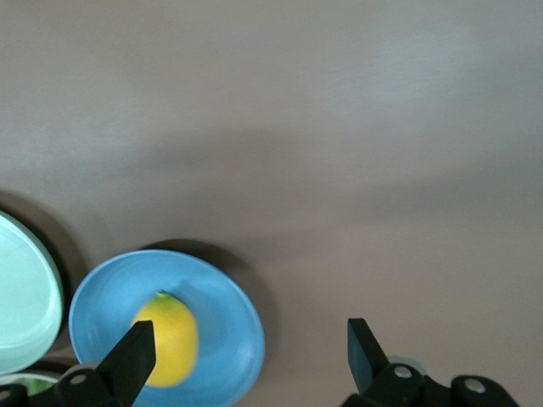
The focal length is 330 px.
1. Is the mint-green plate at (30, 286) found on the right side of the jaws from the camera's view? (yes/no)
no
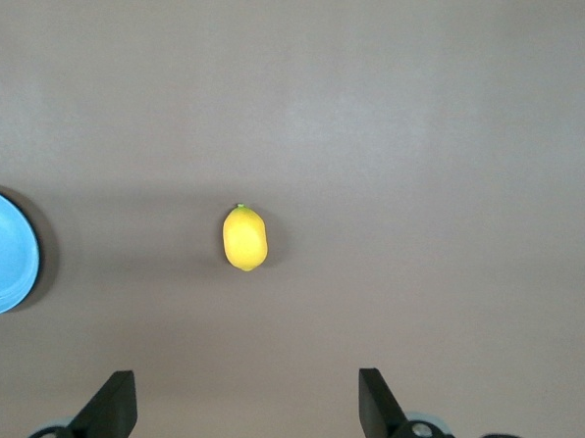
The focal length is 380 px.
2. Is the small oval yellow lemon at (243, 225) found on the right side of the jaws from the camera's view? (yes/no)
no
